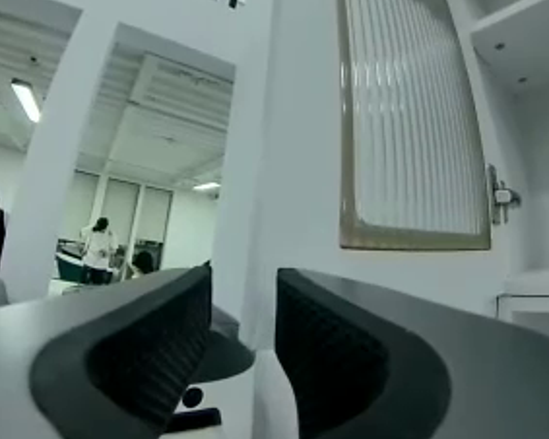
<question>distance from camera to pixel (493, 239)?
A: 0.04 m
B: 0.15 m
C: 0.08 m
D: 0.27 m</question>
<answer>D</answer>
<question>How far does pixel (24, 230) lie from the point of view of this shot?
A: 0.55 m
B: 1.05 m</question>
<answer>B</answer>
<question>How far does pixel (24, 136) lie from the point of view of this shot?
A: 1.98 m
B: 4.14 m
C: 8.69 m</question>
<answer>B</answer>
